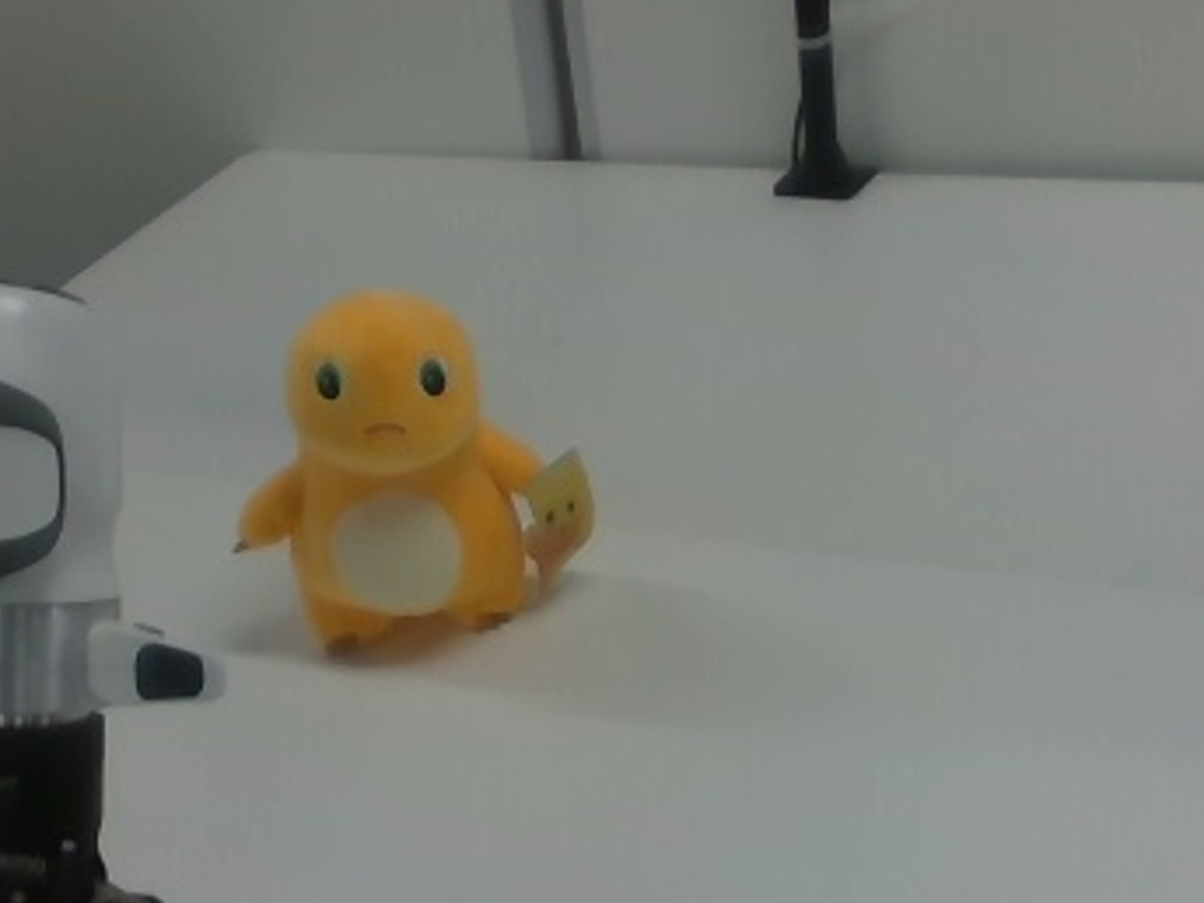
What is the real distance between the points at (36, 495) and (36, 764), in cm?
12.2
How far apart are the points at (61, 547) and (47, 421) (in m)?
0.054
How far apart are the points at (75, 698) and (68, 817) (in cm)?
5.2
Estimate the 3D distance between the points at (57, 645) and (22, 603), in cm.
2.3
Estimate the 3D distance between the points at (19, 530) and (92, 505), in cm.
6.6
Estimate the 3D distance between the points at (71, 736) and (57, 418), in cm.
13.7
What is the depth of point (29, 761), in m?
0.897
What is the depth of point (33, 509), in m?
0.848
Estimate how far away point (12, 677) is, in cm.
88.6
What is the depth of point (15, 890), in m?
0.914
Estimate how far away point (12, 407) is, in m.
0.845
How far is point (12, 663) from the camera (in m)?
0.885
